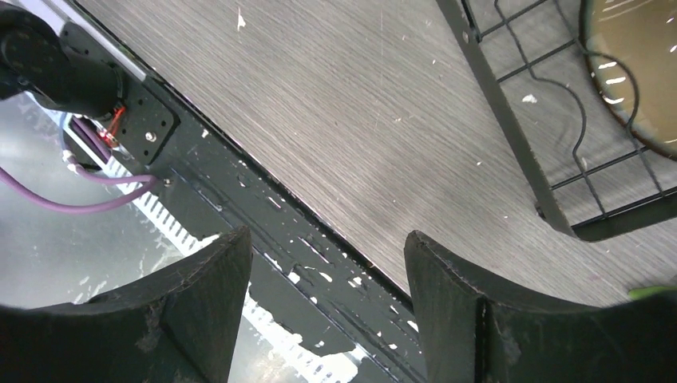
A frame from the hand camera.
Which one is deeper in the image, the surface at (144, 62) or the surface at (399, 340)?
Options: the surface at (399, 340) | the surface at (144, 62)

the surface at (144, 62)

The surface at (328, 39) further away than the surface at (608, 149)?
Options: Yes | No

Yes

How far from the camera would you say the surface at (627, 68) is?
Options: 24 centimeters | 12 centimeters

24 centimeters

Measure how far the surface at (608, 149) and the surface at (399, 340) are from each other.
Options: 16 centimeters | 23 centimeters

23 centimeters

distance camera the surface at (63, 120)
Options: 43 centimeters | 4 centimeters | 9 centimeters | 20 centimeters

43 centimeters

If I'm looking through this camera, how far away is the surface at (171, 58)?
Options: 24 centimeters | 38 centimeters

38 centimeters

